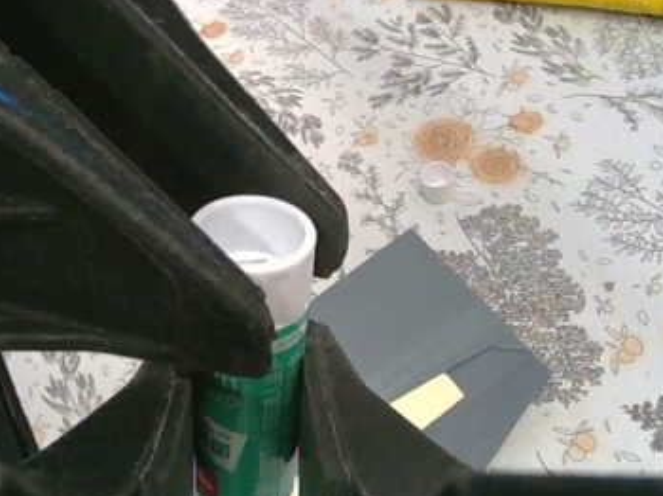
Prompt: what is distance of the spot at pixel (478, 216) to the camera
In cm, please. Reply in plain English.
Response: The depth of the spot at pixel (478, 216) is 47.8 cm.

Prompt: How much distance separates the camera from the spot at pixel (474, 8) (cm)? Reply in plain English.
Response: The distance from the camera to the spot at pixel (474, 8) comes out to 56.4 cm.

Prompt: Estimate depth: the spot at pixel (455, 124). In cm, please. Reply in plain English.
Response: The estimated depth of the spot at pixel (455, 124) from the camera is 51.6 cm.

